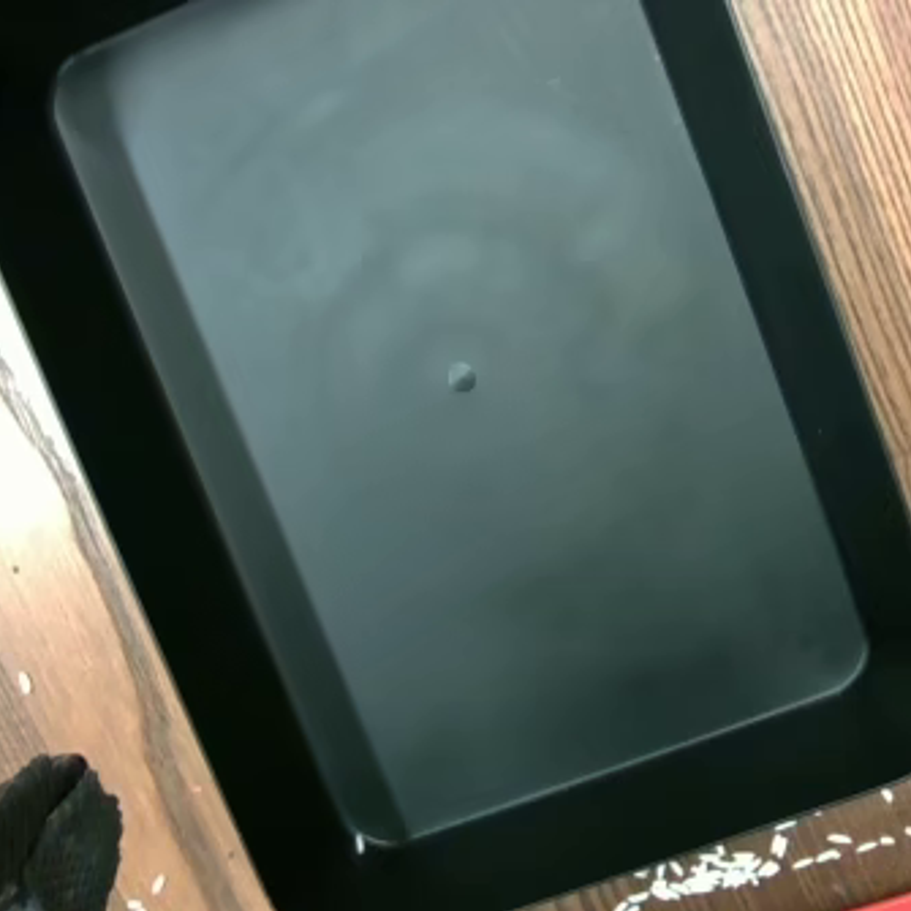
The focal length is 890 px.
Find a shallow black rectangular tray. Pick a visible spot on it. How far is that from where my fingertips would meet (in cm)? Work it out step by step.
Where the fingertips would meet: pixel (529, 803), depth ~ 9.5 cm
Shallow black rectangular tray: pixel (401, 232), depth ~ 25.2 cm
Ahead = object depth - fingertip depth = 25.2 - 9.5 = 15.7 cm
Right of the fingertips ~ -3.8 cm
Down from the fingertips ~ -10.8 cm
Straight-line distance = sqrt(ahead**2 + right**2 + down**2) = sqrt(15.7**2 + (-3.8)**2 + (-10.8)**2) = 19.4 cm
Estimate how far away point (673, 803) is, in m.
0.247
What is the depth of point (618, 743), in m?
0.266
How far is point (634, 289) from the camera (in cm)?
25.1
